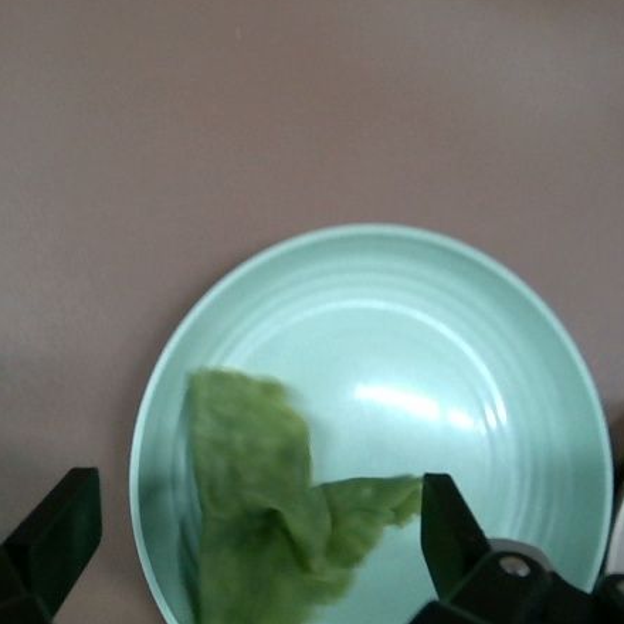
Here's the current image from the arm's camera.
Query: Ignoring left-right and up-down, how far ahead of the fingers along the tool axis is the mint-green plate at x=416, y=355, in centimetres? Format: JSON
Result: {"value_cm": 8.6}
Query: how much do we translate the arm in the plane at right angles to the fingers to target the mint-green plate at x=416, y=355
Measure in centimetres. Format: JSON Positive means left and up.
Result: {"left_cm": -6.4, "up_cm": 2.6}
